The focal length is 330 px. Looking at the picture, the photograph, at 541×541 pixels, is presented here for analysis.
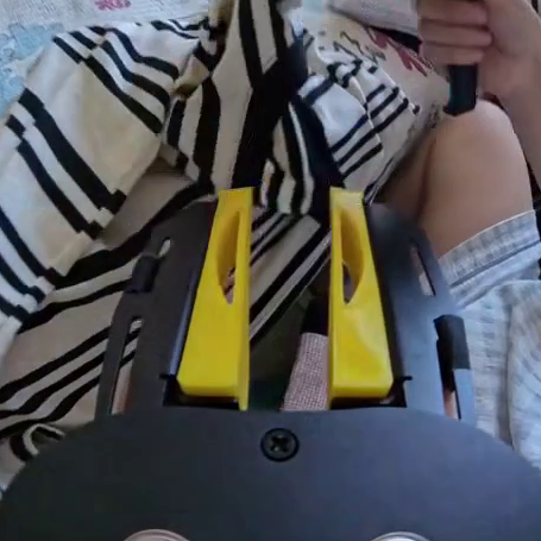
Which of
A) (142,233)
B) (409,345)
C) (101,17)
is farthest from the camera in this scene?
(101,17)

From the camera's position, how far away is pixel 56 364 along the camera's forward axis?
0.187 m

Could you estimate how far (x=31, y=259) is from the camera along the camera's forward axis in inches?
6.50

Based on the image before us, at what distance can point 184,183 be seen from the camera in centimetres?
22.7

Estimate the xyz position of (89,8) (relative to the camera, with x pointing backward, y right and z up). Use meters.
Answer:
(-0.282, -0.230, 0.296)

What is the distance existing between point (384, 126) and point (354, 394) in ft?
1.181

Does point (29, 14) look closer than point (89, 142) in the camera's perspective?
No

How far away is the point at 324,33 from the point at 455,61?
0.296m

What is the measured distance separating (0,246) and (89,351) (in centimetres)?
8.5

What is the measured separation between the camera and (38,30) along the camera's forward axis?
9.92 inches

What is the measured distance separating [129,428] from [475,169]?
478mm

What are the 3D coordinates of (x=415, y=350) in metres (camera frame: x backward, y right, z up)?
(-0.072, 0.032, -0.019)

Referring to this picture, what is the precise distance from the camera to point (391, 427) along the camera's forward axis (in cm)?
5.6

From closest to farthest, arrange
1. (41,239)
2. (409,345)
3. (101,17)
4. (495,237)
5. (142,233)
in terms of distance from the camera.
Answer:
(409,345) → (41,239) → (142,233) → (101,17) → (495,237)

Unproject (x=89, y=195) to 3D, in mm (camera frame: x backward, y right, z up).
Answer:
(-186, -113, 41)

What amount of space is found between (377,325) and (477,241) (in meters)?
0.362

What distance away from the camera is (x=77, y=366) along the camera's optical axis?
0.198 meters

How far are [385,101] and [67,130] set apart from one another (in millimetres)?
341

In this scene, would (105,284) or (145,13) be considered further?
(145,13)

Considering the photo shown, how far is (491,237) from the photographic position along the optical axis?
1.157ft

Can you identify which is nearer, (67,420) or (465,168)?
(67,420)

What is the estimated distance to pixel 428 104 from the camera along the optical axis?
439mm

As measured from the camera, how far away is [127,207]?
20.7 centimetres
